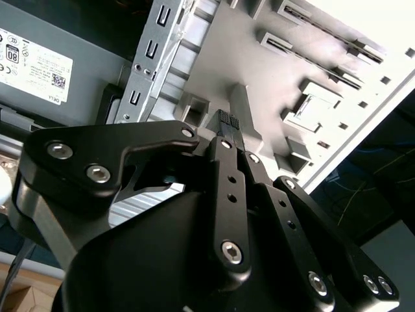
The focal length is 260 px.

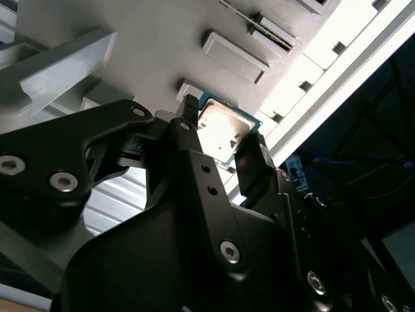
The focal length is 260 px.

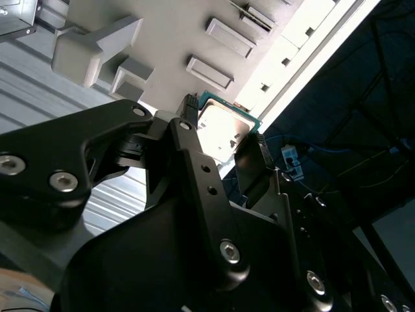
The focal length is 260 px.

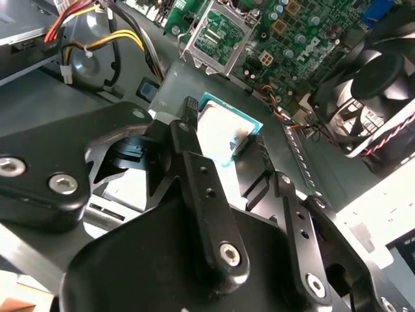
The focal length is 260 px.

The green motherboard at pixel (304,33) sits 24.7 cm from the camera.
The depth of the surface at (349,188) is 18.0 cm.
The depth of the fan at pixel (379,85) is 16.5 cm.
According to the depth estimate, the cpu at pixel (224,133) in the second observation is 14.8 cm from the camera.
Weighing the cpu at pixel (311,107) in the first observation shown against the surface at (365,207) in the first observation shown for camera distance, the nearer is the cpu at pixel (311,107) in the first observation shown.
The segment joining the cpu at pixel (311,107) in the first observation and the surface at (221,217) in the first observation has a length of 32.2 cm.
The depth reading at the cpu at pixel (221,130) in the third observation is 14.7 cm.
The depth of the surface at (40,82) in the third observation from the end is 13.0 cm.
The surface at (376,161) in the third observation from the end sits 122.2 cm from the camera.
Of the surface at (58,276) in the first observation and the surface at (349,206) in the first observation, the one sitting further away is the surface at (349,206) in the first observation.
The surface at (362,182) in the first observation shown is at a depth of 148.0 cm.
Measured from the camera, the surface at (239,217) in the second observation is 8.5 cm away.
